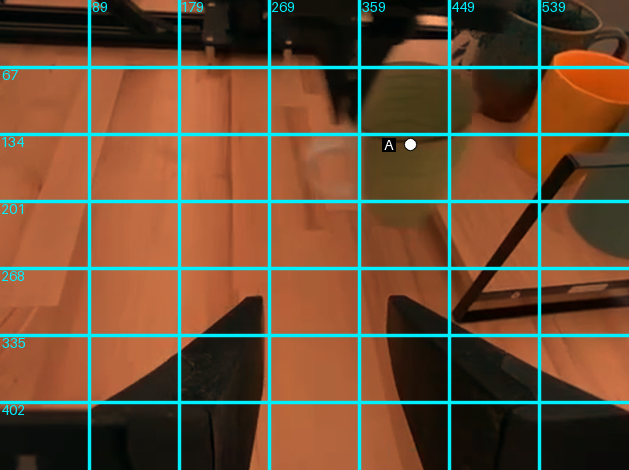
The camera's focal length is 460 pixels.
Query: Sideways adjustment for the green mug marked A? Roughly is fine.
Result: 7 cm to the right
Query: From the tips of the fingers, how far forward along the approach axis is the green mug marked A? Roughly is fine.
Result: Approx. 20 cm
